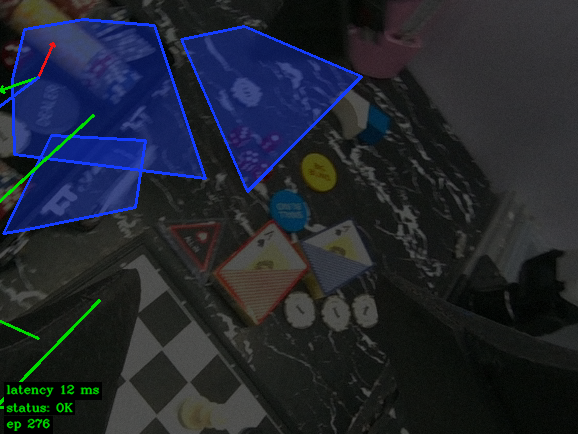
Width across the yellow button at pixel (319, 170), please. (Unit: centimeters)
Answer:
Roughly 5.3 cm
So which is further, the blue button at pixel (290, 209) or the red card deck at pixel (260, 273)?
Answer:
The blue button
